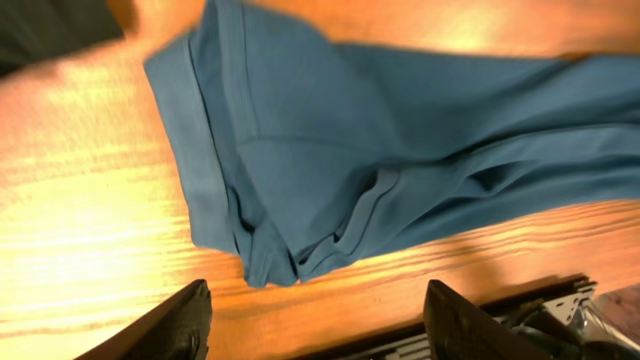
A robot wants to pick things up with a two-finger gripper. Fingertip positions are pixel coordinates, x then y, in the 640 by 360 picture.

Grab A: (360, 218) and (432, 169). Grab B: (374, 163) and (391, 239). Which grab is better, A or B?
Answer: B

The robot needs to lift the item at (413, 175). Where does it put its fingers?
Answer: [[350, 182], [397, 237]]

